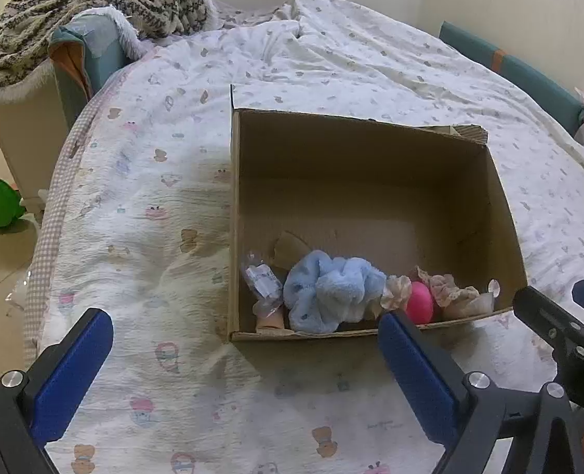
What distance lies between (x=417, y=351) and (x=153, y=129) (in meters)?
0.458

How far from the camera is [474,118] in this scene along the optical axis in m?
0.750

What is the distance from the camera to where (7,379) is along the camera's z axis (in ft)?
0.173

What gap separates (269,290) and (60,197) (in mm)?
295

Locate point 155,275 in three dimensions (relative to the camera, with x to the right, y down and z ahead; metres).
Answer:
(-0.137, 0.041, 0.303)

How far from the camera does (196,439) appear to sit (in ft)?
0.664

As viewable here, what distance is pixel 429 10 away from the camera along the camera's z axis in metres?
1.449

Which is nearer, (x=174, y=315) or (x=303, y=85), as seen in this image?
(x=174, y=315)

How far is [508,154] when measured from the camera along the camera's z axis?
62.0 cm

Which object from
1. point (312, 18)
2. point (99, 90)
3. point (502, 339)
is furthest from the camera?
point (312, 18)

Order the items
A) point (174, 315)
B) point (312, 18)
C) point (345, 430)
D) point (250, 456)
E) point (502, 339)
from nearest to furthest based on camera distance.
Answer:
point (250, 456), point (345, 430), point (174, 315), point (502, 339), point (312, 18)

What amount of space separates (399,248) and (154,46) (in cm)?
71.2

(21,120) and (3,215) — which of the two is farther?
(3,215)

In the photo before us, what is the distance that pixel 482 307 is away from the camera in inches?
10.99

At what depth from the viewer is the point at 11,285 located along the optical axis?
0.699 meters

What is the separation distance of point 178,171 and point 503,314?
0.452 meters

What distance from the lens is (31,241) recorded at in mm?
812

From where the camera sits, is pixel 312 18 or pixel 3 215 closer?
pixel 3 215

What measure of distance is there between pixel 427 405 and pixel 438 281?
236 mm

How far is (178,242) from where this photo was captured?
1.064ft

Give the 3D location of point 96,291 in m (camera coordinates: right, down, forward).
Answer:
(-0.182, 0.055, 0.259)

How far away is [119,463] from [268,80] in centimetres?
83.1

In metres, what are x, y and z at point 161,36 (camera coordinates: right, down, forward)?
(-0.317, -0.513, 0.650)
